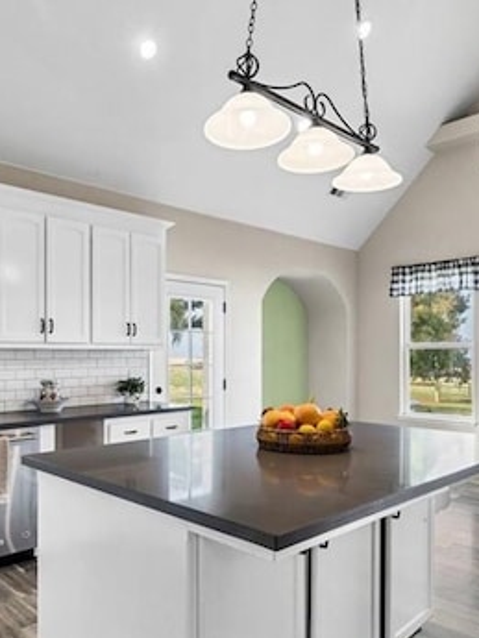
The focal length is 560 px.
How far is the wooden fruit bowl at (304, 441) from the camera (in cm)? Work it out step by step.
Endpoints: (256, 440), (351, 442)
Physical size: about 36.6 cm
Size in the image = sqrt((351 - 256)^2 + (442 - 440)^2) = 95 px
Distance from the camera = focal length * physical size / size in the image = 560 * 36.6 / 95 = 215.7 cm
